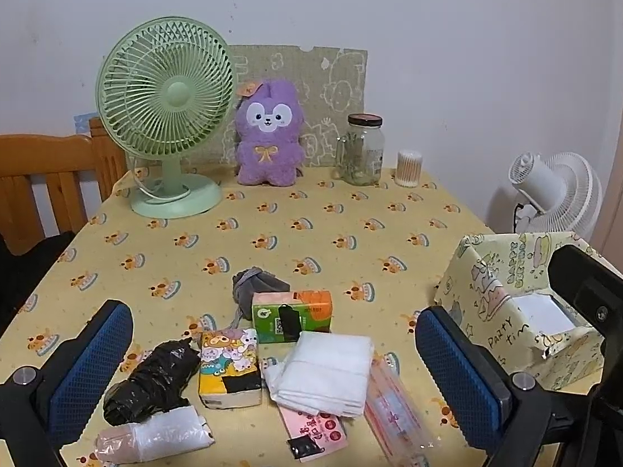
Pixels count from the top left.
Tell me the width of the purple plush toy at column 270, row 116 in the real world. 12.2 centimetres
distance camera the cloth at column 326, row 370 24.5 centimetres
